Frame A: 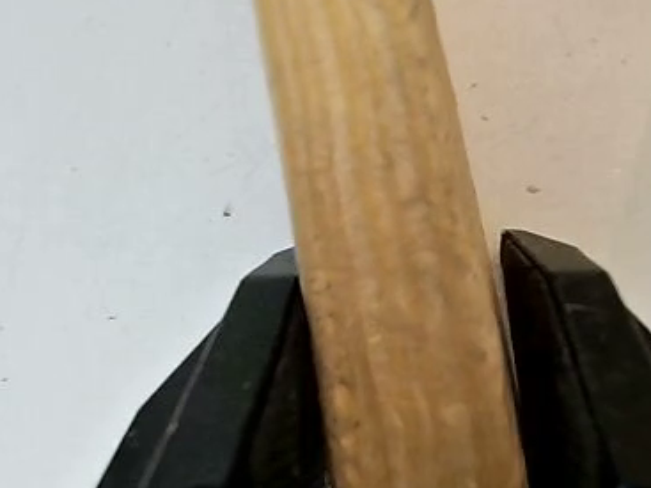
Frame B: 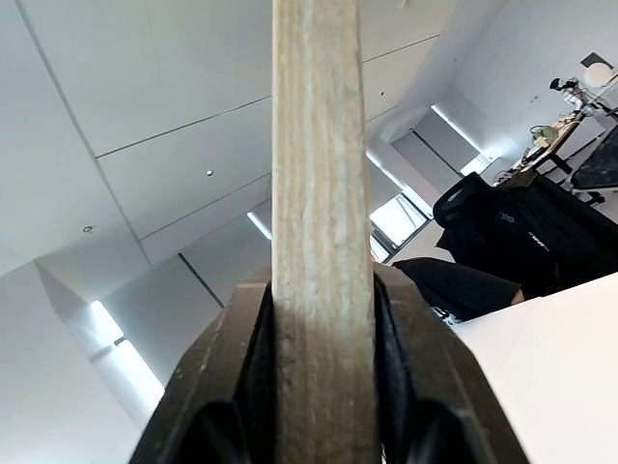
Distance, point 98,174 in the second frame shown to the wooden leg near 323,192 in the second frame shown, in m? about 2.268m
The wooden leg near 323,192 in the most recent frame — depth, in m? about 0.075m
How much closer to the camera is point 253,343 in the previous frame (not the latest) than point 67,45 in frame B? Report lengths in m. 1.237m
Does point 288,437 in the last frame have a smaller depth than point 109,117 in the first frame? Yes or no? yes
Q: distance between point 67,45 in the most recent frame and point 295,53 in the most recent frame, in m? about 1.882m
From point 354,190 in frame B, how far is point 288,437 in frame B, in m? about 0.060m
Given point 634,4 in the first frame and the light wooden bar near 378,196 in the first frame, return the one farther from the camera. point 634,4 in the first frame
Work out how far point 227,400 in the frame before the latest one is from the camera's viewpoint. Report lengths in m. about 0.064m
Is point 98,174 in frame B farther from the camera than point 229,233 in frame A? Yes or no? yes
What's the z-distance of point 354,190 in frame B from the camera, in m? about 0.076m
